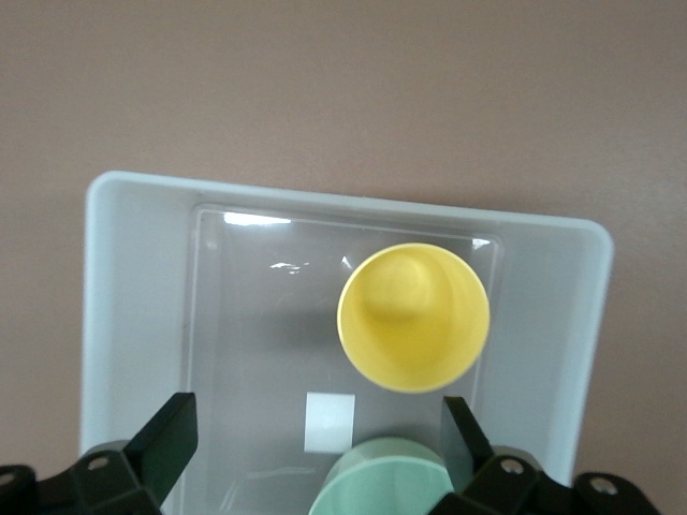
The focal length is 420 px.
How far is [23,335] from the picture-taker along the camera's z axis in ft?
0.985

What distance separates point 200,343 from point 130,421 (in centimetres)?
7.0

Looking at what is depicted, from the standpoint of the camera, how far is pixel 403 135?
0.285 m

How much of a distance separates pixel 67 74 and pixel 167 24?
0.078 meters

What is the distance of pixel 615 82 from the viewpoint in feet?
0.924

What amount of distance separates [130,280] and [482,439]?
0.650 ft

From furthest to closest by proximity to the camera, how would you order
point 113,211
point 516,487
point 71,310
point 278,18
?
1. point 71,310
2. point 278,18
3. point 113,211
4. point 516,487

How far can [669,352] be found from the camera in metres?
0.301

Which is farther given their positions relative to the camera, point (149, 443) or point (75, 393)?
point (75, 393)

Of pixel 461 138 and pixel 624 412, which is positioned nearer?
pixel 461 138

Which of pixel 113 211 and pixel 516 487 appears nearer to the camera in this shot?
pixel 516 487

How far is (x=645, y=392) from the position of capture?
1.000ft

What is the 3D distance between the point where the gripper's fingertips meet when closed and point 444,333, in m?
0.112

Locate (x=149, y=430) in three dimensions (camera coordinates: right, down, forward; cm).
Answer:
(-5.8, 5.0, 12.1)

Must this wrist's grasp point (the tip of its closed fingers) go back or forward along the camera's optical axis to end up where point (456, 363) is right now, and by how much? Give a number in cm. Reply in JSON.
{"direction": "forward", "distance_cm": 5.6}

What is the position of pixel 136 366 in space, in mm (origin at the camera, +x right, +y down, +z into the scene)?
(-125, 62, 246)

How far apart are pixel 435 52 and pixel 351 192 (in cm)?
11.0

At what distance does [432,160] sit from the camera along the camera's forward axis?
28.7cm

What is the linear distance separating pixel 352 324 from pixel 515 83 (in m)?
0.198

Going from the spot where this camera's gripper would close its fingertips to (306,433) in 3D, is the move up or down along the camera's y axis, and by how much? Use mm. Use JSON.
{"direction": "down", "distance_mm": 66}

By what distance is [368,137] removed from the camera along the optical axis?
28.5 centimetres

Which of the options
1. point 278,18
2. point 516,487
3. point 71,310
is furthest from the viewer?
point 71,310

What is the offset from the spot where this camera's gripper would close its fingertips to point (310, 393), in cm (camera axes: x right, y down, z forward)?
(-1.6, 3.4, 14.1)

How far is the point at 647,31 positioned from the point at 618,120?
0.196ft

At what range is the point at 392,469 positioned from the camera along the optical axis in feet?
1.019

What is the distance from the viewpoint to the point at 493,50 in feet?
0.917

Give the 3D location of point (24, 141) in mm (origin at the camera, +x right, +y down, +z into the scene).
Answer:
(-224, -84, 286)
